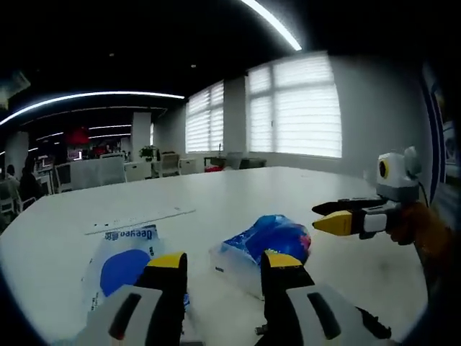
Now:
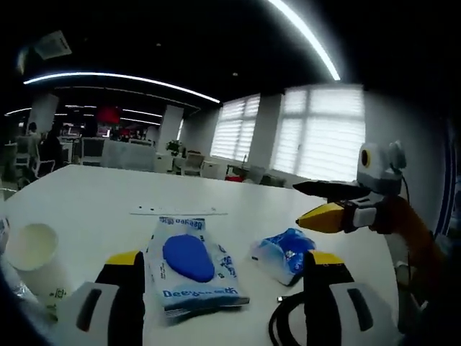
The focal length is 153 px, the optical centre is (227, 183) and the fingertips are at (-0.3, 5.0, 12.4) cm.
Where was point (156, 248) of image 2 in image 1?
[93, 274]
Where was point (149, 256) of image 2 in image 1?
[83, 286]
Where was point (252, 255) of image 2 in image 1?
[215, 265]
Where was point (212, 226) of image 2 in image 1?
[169, 231]
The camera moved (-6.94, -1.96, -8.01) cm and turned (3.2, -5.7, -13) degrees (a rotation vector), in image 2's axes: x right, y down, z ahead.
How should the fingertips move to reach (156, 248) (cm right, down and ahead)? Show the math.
Match in image 1: (93, 274)
Lens distortion: too large to triangulate
Depth ≈ 20.1 cm
Right of the camera ≈ -10.8 cm
Down from the camera ≈ 10.0 cm
Offset = (right, down, depth) - fingertips = (-10.8, 10.0, 20.1) - (-0.3, 5.0, 12.4) = (-10.5, 5.0, 7.7) cm
Between the fingers? no
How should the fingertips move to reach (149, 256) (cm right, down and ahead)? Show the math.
Match in image 1: (83, 286)
Lens distortion: too large to triangulate
Depth ≈ 17.5 cm
Right of the camera ≈ -10.8 cm
Down from the camera ≈ 10.2 cm
Offset = (right, down, depth) - fingertips = (-10.8, 10.2, 17.5) - (-0.3, 5.0, 12.4) = (-10.5, 5.2, 5.1) cm
Between the fingers? no
